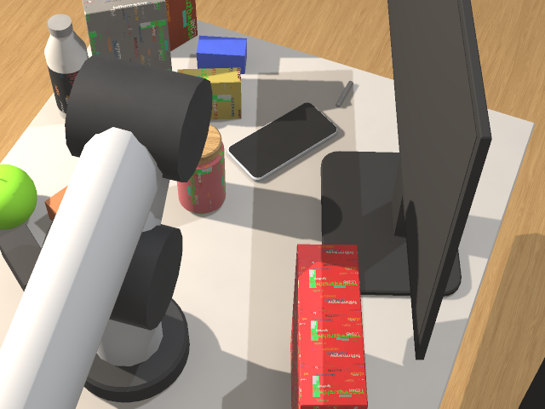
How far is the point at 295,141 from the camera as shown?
4.264 ft

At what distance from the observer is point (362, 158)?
4.205 ft

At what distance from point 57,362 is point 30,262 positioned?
0.336m

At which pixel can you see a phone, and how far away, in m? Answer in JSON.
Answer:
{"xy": [282, 141], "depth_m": 1.298}

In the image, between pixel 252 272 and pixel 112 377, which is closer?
pixel 112 377

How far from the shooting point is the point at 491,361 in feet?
6.645

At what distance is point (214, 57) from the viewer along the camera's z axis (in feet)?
4.463

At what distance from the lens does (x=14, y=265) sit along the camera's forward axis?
113.8cm

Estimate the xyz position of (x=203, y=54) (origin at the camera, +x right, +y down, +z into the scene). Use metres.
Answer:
(-0.097, -0.212, 1.356)

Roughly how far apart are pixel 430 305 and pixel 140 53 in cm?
59.2

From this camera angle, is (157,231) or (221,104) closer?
(157,231)

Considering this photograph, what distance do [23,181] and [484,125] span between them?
26.58 inches

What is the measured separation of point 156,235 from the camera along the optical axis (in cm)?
93.7

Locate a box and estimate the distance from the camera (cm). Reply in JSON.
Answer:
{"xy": [327, 330], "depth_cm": 89.8}

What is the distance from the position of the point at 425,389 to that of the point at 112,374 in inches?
13.88

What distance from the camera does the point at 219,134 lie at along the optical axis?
1160mm

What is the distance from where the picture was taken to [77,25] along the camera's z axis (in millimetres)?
2605

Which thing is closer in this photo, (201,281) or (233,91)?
(201,281)

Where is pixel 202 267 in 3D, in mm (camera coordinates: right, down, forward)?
(-87, 77, 1187)
